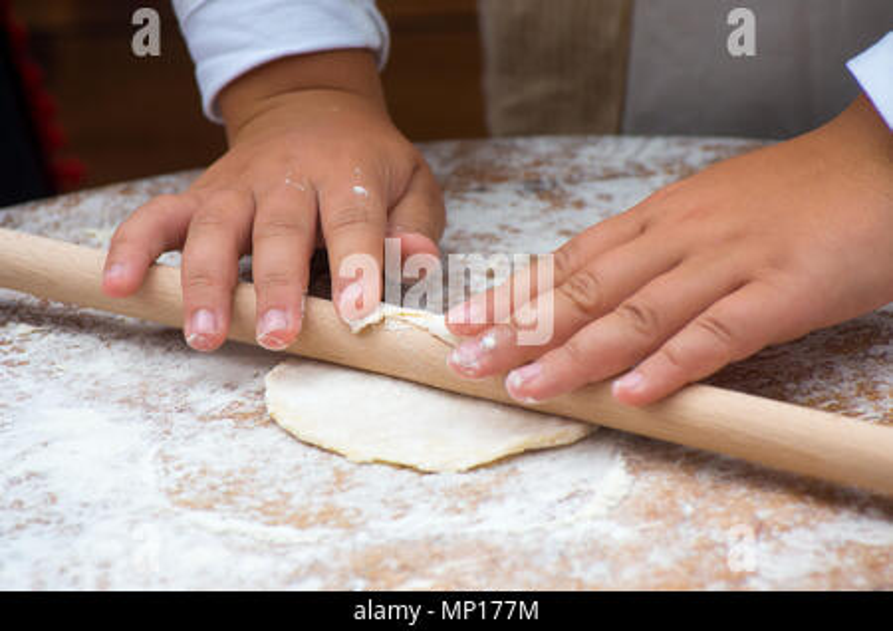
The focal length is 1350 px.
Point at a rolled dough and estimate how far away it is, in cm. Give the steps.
Position in the image: (401, 419)
Opposite edges: (266, 399), (592, 431)
Size in pixels = √((592 - 266)² + (431 - 399)²) = 328 px
True size ≈ 9.3 cm
Distance from the camera = focal length × true size / size in pixels = 1350 × 9.3 / 328 = 38.3 cm
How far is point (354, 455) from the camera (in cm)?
37.0
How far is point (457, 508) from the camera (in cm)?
35.3
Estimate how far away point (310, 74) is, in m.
0.496
